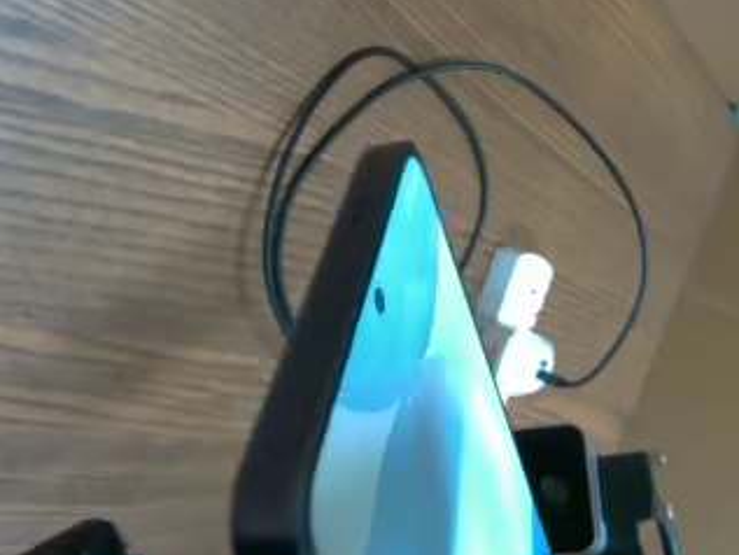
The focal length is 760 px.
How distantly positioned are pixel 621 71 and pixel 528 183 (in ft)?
0.492

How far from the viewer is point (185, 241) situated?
1.302ft

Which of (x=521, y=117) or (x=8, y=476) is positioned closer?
(x=8, y=476)

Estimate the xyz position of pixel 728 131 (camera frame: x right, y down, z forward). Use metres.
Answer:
(0.430, -0.176, 0.859)

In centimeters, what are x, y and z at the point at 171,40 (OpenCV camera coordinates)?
(-8.7, -10.6, 36.0)

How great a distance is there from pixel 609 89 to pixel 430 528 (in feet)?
1.970

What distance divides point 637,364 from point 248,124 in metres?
0.632

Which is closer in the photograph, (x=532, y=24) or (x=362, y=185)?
(x=362, y=185)

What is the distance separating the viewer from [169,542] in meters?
0.450

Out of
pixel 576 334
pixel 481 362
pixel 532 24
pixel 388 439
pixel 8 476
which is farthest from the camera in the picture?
pixel 576 334

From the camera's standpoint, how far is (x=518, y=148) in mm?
570

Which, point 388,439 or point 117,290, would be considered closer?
point 388,439

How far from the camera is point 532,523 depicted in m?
0.165

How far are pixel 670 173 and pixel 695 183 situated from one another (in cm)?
7.6

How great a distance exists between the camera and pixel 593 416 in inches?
32.29

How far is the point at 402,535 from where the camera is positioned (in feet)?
0.309

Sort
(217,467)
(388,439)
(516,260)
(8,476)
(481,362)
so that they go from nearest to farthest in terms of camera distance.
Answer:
(388,439) < (481,362) < (8,476) < (217,467) < (516,260)

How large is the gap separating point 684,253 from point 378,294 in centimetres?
86.1

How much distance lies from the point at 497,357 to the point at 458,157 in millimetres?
149

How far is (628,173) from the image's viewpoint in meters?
0.705

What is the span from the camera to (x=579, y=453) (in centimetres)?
23.6

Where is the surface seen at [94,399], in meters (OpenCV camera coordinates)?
(-0.131, 0.060, 0.389)

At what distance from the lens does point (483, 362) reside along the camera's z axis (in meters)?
0.142
